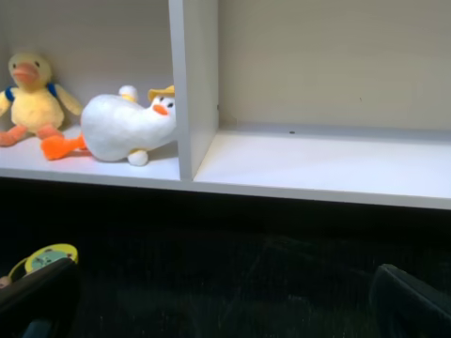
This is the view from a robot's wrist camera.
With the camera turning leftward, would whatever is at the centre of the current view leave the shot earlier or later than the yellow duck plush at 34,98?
earlier
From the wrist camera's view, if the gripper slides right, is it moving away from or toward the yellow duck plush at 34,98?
away from
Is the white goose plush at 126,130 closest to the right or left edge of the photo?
left
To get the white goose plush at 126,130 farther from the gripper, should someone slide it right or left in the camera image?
left
